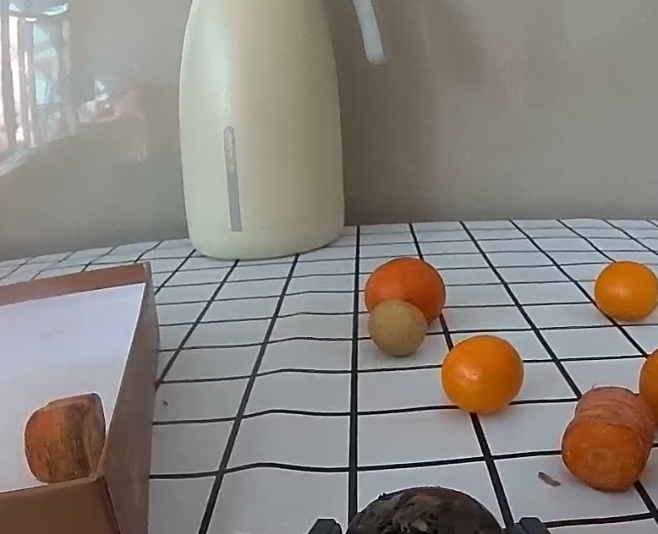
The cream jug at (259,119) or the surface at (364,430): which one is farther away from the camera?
The cream jug at (259,119)
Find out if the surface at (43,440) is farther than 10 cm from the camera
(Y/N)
Y
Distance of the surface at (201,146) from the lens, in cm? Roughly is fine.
About 48 cm
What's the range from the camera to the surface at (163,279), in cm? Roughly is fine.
About 47 cm
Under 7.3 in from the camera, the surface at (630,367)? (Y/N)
N
